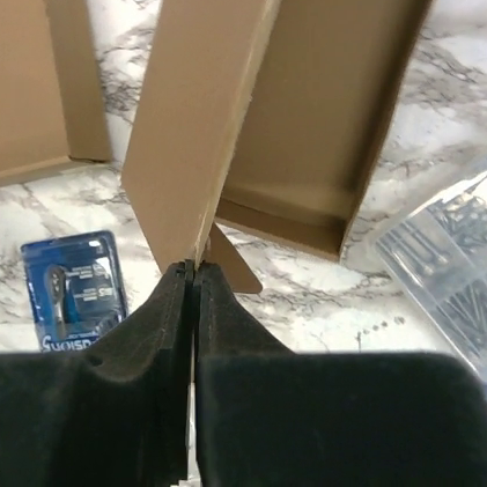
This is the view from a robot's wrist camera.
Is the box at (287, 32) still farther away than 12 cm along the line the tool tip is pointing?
Yes.
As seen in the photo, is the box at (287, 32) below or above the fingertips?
Above.
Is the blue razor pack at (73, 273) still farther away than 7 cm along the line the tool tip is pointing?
Yes.
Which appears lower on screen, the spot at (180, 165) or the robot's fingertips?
The robot's fingertips.
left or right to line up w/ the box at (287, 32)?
Right.
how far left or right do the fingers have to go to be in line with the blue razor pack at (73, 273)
Left by 13.5 cm.
